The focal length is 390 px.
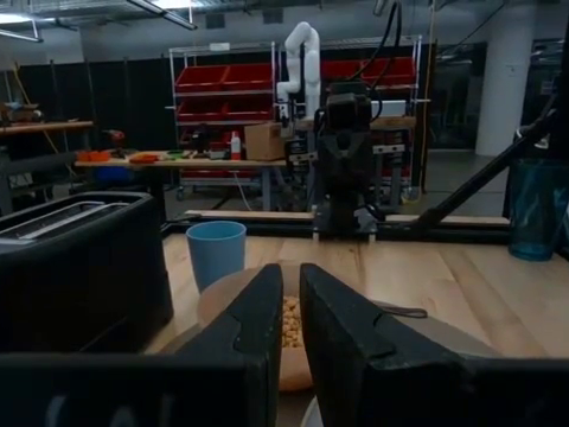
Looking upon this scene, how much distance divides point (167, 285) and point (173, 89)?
468.1cm

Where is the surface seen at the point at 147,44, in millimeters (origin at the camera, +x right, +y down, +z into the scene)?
(-1830, -2256, 5019)

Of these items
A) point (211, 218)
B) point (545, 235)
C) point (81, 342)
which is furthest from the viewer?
point (211, 218)

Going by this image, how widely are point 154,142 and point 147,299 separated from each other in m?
4.697

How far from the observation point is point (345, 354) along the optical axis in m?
0.069

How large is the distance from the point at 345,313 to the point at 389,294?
1.657 ft

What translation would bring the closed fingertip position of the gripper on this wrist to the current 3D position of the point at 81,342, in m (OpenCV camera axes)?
(-0.185, 0.095, 0.219)

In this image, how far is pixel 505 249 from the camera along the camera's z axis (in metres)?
0.719

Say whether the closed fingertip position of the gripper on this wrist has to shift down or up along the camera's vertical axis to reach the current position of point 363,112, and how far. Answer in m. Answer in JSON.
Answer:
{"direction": "up", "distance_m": 0.176}

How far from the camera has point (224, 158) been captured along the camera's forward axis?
3.095 metres

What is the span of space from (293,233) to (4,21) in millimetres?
6112

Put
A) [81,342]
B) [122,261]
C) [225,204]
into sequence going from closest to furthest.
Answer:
[81,342] < [122,261] < [225,204]

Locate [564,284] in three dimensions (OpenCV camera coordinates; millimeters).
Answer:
(409, 103, 580)

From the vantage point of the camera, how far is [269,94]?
4.548m

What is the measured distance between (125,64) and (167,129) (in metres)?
0.961

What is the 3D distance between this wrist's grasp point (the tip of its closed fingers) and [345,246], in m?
0.647

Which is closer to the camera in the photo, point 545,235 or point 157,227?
point 157,227

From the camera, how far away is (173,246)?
759 mm

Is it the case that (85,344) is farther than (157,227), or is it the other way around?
(157,227)

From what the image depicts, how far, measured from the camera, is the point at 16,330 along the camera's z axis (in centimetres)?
28.5

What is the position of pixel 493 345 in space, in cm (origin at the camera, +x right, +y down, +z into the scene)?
(23.0, 14.6, 43.3)

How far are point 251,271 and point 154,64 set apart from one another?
4962 mm

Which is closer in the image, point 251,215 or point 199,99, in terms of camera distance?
point 251,215

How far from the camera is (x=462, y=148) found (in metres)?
5.544

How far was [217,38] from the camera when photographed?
5013mm

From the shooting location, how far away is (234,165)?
2907mm

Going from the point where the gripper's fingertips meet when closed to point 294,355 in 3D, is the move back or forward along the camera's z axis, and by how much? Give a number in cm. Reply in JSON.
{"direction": "forward", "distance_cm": 22.7}
